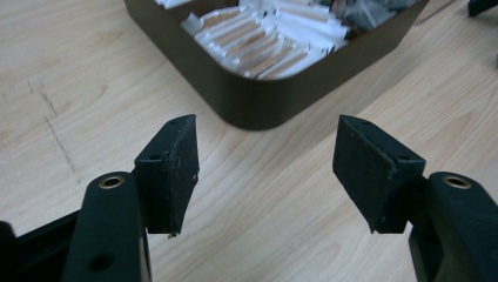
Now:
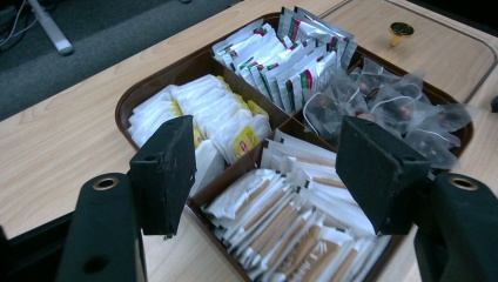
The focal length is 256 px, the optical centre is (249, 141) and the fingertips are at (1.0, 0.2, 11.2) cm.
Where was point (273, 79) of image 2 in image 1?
out of view
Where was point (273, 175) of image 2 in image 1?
[245, 8]
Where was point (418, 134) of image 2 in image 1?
out of view
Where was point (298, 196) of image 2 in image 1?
[264, 20]
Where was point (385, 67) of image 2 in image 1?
out of view
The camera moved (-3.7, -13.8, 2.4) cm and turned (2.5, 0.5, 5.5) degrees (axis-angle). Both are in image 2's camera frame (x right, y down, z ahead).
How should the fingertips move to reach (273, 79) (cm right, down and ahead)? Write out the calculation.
Match in image 1: out of view, so can't triangulate
Estimated depth ≈ 25.7 cm
Right of the camera = (x − centre x) × depth ÷ focal length = (273 − 249) × 25.7 ÷ 256 = 2.4 cm
Down from the camera = (y − centre y) × depth ÷ focal length = (79 − 141) × 25.7 ÷ 256 = -6.2 cm
Offset = (right, down, depth) − fingertips = (2.4, -6.2, 25.7) − (1.0, 0.2, 11.2) = (1.4, -6.4, 14.5) cm
Between the fingers? no
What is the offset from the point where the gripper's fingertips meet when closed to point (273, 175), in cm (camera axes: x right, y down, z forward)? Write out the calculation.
Match in image 1: (245, 8)
Lens distortion: small
With the camera's turn undone = (245, 8) rotated by (-2.5, -0.5, -5.5) degrees = (231, 23)
Disparity in y = 23 − 175 = -152 px
Pixels from centre = 23 − 141 = -118 px
Depth = (focal length × move down − pixels from centre × move ahead) ÷ disparity = (256 × (-13.8) − (-118) × 2.4) ÷ (-152) = (-3532.8 − (-283.2)) ÷ (-152) = -3249.6 ÷ (-152) = 21.4 cm
Right of the camera = (x − centre x) × depth ÷ focal length = (273 − 249) × 21.4 ÷ 256 = 2.0 cm
Down from the camera = (y − centre y) × depth ÷ focal length = (175 − 141) × 21.4 ÷ 256 = 2.8 cm
Offset = (right, down, depth) − fingertips = (2.0, 2.8, 21.4) − (1.0, 0.2, 11.2) = (1.0, 2.6, 10.2) cm
Between the fingers? no
